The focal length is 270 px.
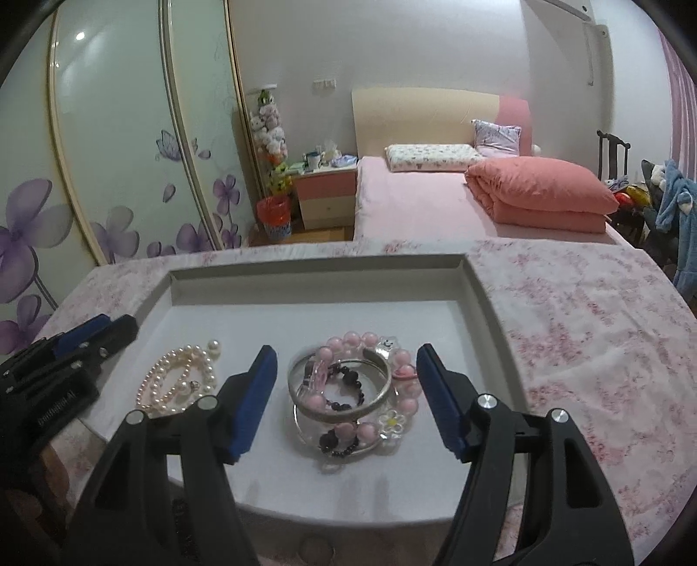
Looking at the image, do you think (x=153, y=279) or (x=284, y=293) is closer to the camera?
(x=284, y=293)

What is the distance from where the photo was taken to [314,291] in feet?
0.84

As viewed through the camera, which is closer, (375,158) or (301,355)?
(301,355)

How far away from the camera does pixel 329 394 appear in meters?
0.17

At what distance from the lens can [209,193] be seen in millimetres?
1458

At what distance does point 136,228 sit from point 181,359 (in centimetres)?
111.6

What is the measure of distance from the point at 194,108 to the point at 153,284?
1510mm

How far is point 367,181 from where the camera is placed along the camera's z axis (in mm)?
1495

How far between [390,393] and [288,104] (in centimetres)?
224.5

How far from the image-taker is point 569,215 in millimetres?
841

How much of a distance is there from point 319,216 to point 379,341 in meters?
1.89

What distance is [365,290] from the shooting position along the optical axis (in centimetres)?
24.9

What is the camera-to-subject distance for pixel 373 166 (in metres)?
1.73

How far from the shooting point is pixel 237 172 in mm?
1783

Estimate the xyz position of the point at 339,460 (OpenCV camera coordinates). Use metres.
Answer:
(-0.005, 0.105, 0.135)

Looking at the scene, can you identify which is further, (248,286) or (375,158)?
(375,158)

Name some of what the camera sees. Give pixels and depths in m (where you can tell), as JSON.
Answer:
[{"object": "silver cuff bangle", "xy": [340, 383]}, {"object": "tray", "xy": [313, 265], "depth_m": 0.253}, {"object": "small ring", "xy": [292, 389]}]

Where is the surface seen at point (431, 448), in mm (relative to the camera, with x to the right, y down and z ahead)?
(50, 99, 134)
